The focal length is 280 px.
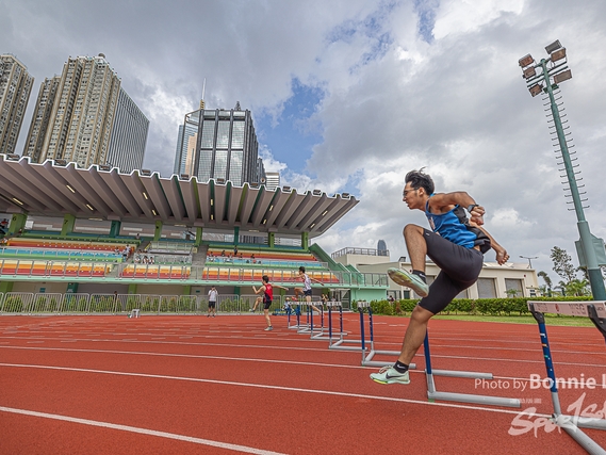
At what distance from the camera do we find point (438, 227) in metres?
2.48

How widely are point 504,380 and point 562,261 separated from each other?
65304mm

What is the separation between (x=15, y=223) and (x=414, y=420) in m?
37.0

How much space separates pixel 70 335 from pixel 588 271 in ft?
45.1

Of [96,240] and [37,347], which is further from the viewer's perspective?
[96,240]

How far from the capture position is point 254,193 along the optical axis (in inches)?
942

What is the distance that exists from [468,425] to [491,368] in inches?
93.8

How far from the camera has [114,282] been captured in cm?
1966

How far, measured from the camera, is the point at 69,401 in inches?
108

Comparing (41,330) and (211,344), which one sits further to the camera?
(41,330)

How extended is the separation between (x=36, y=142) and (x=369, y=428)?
4254 inches

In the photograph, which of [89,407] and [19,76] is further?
[19,76]

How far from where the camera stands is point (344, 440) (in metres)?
1.94

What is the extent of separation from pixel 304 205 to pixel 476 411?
24106 millimetres

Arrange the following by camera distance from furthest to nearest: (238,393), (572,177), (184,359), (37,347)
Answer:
(572,177) > (37,347) > (184,359) > (238,393)

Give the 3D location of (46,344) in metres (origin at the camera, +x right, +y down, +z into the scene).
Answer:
(-5.48, 2.50, 6.06)

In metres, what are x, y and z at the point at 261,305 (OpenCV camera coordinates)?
(-2.74, 5.13, 18.76)

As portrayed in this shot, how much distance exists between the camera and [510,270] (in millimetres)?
34551

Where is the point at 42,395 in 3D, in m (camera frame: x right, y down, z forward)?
(-2.66, 1.71, 2.89)

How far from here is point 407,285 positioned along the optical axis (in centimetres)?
221

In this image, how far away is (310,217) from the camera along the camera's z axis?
29486 millimetres

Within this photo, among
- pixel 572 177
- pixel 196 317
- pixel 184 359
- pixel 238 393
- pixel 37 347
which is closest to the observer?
pixel 238 393

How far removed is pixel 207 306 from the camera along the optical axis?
1764cm
